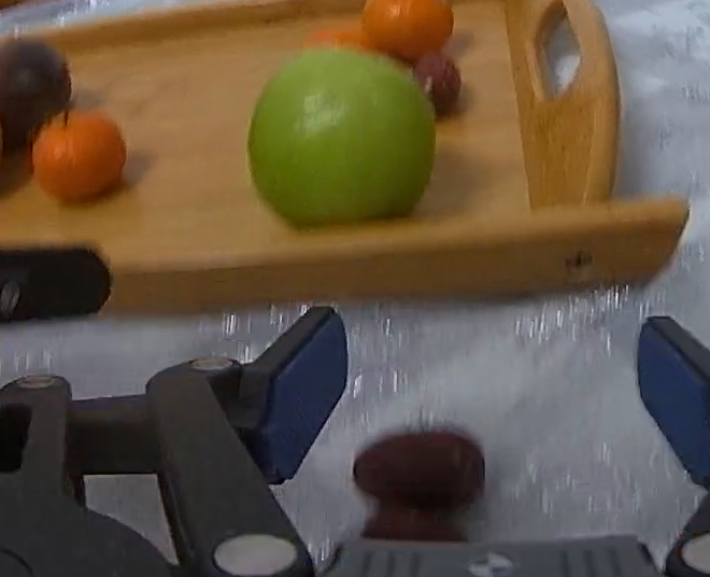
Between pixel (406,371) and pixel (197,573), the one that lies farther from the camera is pixel (406,371).
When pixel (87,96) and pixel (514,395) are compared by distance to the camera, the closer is pixel (514,395).
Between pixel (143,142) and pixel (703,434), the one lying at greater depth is pixel (143,142).
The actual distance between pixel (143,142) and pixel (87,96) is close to 85 millimeters.
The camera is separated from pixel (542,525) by 177 millimeters.
